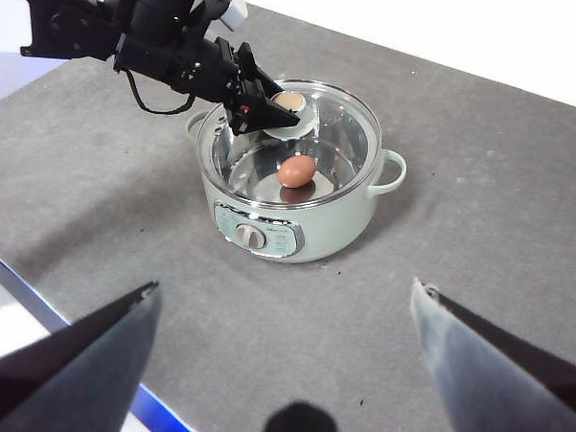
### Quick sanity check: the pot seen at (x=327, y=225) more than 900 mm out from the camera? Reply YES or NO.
NO

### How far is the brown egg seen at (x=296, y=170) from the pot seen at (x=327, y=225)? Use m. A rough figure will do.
0.11 m

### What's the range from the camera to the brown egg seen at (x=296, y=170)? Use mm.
592 mm

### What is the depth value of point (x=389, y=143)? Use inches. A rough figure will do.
29 in

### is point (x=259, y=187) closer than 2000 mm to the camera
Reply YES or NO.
YES

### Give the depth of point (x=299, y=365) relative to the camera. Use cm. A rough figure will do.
51 cm

